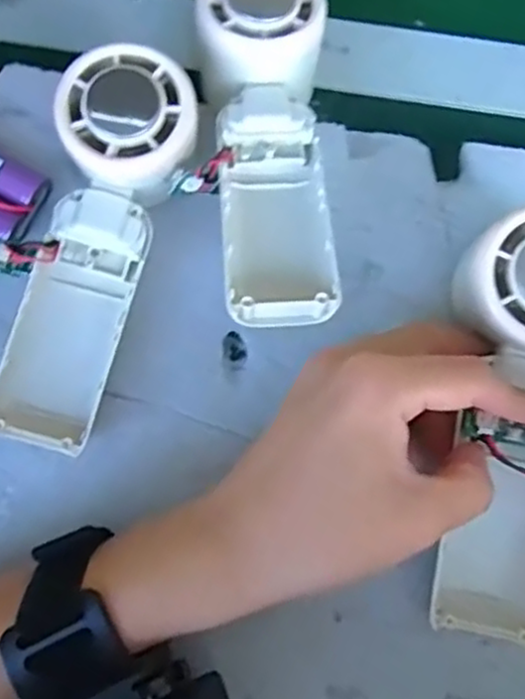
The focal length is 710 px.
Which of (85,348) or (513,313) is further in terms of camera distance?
(85,348)

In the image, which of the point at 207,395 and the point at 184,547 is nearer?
the point at 184,547

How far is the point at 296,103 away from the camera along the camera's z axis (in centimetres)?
30.2

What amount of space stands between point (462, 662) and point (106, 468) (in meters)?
0.16

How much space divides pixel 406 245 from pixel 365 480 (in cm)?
12.3

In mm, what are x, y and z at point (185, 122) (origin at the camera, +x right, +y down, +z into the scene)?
(-31, -92, 281)

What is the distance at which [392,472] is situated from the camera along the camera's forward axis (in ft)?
0.80

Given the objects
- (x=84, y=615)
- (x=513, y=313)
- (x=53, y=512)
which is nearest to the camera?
(x=84, y=615)

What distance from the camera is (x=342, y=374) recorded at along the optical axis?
0.25 metres

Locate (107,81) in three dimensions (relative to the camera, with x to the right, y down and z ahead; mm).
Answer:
(-62, -108, 278)

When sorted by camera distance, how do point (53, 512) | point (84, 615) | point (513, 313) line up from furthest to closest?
point (53, 512) > point (513, 313) > point (84, 615)

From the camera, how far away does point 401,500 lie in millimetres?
244

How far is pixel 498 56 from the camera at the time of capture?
0.35m

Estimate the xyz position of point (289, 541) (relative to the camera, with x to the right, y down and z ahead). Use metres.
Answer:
(0.009, 0.062, 0.239)

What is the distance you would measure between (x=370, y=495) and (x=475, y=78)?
0.733 feet

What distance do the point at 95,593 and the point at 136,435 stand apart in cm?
8.0

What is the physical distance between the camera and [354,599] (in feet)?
0.96

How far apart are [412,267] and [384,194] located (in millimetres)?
36

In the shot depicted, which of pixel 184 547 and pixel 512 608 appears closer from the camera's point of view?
pixel 184 547

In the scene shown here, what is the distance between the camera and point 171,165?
289 millimetres

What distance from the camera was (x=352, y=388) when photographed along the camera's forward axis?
0.799 ft

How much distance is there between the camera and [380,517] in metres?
0.24

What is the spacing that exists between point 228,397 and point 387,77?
0.18 metres
